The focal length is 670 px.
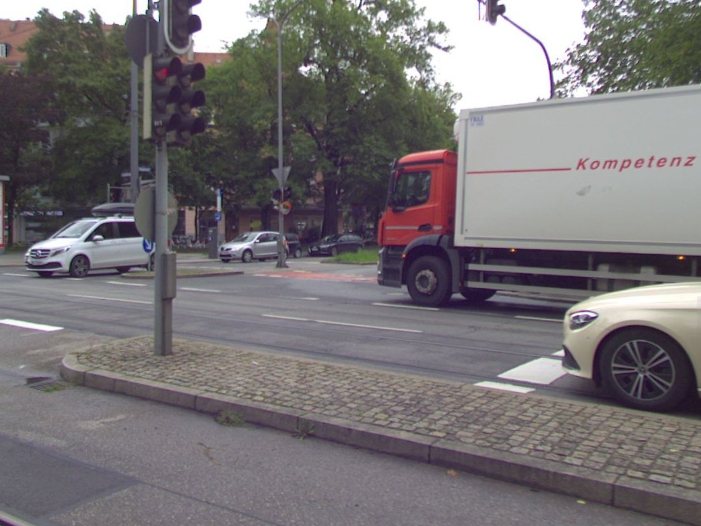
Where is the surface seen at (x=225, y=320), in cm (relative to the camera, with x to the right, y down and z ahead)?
(-196, 87, 1051)

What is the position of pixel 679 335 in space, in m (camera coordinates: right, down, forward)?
(2.55, 0.54, 5.45)

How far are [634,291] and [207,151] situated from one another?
50.2 m

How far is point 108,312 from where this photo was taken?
455 inches

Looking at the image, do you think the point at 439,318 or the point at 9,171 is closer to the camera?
the point at 439,318

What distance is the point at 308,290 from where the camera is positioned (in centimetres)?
1668

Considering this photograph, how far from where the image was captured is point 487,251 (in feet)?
43.0

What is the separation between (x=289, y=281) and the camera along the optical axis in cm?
2002

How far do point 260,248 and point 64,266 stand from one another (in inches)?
525

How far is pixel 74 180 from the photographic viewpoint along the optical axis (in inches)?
1596

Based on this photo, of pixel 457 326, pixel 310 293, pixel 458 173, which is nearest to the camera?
pixel 457 326

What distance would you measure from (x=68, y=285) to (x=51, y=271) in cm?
380

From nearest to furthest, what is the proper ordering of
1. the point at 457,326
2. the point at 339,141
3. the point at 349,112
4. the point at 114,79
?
the point at 457,326 → the point at 114,79 → the point at 339,141 → the point at 349,112

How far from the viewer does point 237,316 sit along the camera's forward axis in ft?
36.0

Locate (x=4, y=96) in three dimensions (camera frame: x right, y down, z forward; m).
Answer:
(-20.23, -9.43, 37.66)

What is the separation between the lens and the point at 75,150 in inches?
1597

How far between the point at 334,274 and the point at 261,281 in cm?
368

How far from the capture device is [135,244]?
22.5 metres

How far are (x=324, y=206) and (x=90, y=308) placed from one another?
2020 inches

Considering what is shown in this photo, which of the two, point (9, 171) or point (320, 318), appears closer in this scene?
point (320, 318)

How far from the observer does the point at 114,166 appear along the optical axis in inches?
1608

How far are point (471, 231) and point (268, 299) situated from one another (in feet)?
14.4

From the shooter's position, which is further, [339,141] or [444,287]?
[339,141]
